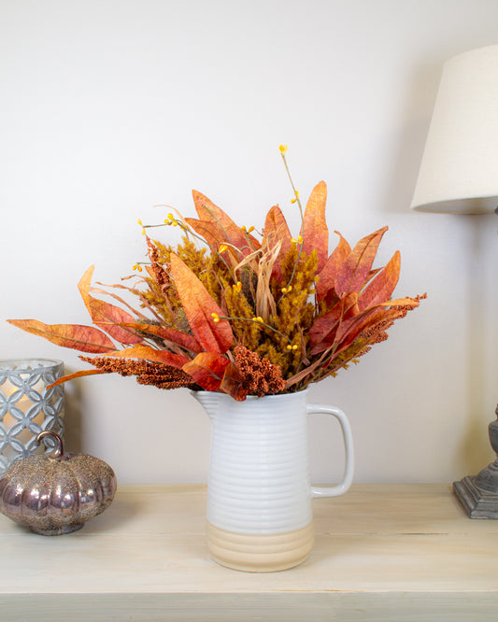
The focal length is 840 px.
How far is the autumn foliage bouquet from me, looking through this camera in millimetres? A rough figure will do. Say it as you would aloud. nine hundred sixty-five millimetres
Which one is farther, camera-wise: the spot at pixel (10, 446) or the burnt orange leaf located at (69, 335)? the spot at pixel (10, 446)
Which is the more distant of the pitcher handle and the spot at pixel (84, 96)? the spot at pixel (84, 96)
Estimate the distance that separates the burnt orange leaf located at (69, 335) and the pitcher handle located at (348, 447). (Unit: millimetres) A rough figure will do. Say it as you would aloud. three hundred eighty-nine millimetres
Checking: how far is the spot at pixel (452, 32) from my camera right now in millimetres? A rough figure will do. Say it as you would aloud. one thousand two hundred seventy-three millimetres
